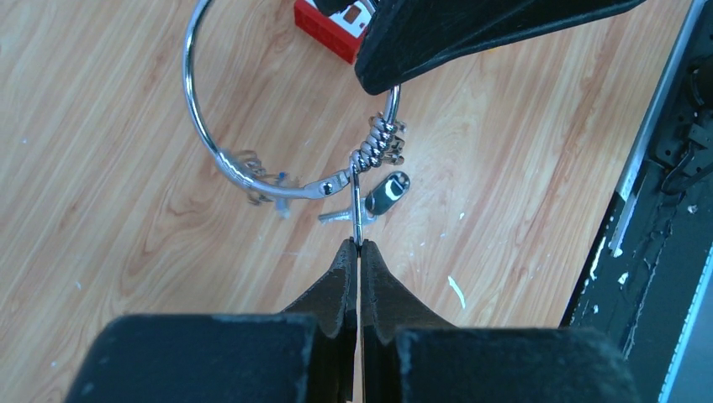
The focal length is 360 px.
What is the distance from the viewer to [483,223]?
348mm

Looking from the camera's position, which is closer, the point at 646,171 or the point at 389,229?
the point at 389,229

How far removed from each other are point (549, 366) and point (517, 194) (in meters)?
0.350

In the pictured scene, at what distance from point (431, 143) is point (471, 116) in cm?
4.9

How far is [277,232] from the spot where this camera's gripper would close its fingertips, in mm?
186

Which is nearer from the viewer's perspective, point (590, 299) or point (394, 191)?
point (394, 191)

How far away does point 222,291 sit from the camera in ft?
1.022

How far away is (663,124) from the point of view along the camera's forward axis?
37.4 cm

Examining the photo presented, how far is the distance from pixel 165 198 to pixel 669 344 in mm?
507

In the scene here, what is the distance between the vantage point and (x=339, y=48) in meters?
0.323

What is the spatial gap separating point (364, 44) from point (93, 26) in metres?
0.326

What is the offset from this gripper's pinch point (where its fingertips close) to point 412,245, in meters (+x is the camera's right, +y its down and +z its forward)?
(0.047, 0.020, 0.187)

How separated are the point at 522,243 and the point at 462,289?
7.6cm

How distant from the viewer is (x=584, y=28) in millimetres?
373

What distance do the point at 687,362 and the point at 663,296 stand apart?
72 mm

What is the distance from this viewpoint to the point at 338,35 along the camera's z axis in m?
0.306

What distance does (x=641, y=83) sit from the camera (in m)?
0.380

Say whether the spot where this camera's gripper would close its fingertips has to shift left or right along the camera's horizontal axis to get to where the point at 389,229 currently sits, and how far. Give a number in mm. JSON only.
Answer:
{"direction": "right", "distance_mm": 26}

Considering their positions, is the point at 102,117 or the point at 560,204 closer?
the point at 102,117

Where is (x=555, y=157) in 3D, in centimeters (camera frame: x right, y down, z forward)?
(19.2, -4.7, 36.2)

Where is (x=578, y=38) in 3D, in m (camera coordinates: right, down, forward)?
(0.222, -0.172, 0.372)

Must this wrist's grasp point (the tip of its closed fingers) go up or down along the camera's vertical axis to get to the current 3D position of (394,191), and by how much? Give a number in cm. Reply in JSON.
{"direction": "up", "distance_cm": 2.9}

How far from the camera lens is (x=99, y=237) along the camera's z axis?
300 millimetres

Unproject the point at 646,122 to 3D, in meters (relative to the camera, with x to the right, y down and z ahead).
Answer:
(0.299, -0.087, 0.379)

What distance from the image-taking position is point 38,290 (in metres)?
0.292
